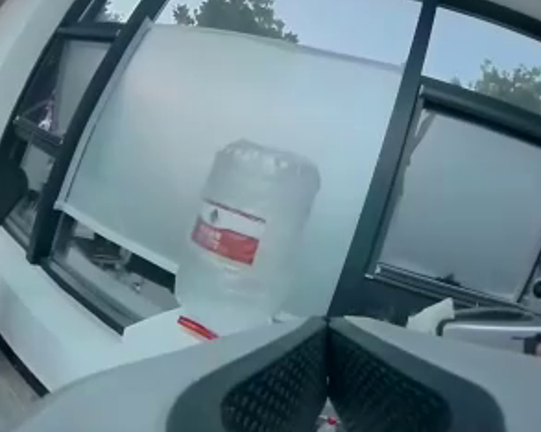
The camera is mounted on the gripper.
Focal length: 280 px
Looking through the camera, the spot at pixel column 427, row 187 is about one hundred five centimetres away.
The z-distance from the camera to the spot at pixel column 301, row 26 is one hundred twenty-four centimetres.
From the lens, the spot at pixel column 473, row 235 is about one hundred two centimetres away.
